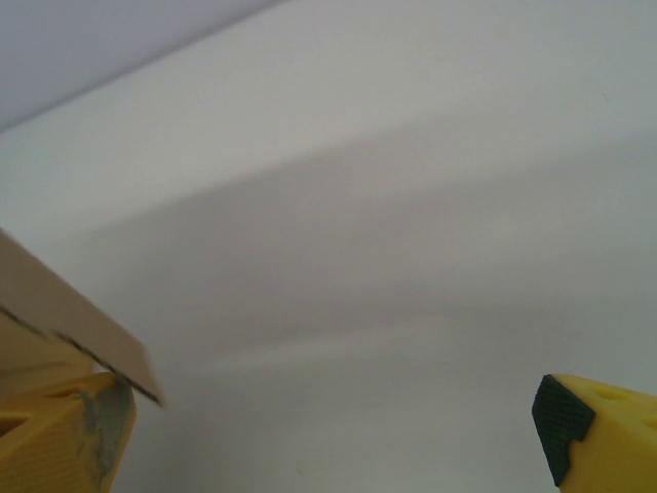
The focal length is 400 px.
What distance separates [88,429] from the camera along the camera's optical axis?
80 mm

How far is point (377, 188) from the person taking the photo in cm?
29.2

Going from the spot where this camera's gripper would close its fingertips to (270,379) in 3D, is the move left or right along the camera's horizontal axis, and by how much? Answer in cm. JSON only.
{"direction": "left", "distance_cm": 3.8}

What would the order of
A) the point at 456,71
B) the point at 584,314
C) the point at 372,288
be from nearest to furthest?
the point at 584,314
the point at 372,288
the point at 456,71

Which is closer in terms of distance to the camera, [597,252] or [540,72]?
[597,252]

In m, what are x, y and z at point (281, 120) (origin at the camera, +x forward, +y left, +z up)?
(0.382, 0.047, 0.120)

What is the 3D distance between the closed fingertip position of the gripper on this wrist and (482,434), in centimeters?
12.9

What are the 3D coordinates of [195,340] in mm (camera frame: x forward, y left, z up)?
(284, 96, -67)

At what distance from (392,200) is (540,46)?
0.167 m

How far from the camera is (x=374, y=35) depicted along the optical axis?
395 mm

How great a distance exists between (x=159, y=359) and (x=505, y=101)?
31.1cm

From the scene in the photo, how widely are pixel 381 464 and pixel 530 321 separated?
104mm

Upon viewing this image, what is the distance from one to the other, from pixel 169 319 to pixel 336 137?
19.8 centimetres

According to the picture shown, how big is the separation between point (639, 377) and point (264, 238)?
0.785ft

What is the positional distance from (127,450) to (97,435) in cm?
21.7

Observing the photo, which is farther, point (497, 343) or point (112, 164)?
point (112, 164)

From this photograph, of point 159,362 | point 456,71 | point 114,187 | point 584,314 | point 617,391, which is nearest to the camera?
point 617,391

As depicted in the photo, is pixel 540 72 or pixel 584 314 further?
pixel 540 72

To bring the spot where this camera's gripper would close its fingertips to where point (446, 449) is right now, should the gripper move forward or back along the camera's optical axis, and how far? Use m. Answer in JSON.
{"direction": "forward", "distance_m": 0.097}

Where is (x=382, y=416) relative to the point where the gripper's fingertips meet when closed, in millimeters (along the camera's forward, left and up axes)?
(116, -26, -53)

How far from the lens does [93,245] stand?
398 mm

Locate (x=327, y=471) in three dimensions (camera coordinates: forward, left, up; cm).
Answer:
(20.6, 0.1, -11.7)

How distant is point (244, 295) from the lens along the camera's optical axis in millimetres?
288

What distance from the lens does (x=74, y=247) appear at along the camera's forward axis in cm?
41.1

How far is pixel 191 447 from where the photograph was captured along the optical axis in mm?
242

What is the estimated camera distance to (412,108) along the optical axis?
1.050 feet

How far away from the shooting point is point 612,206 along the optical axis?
0.218 meters
